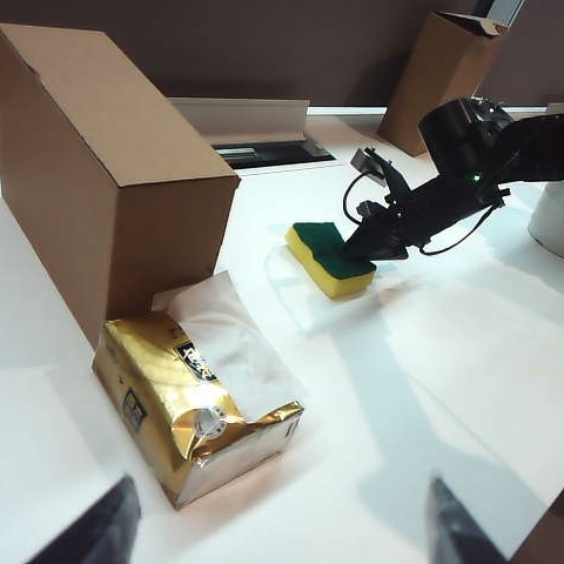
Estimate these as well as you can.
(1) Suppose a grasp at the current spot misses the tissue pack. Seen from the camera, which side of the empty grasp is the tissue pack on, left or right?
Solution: left
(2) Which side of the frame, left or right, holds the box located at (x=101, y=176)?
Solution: left
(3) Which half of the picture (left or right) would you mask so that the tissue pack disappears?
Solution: left
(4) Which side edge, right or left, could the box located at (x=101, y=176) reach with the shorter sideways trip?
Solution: left
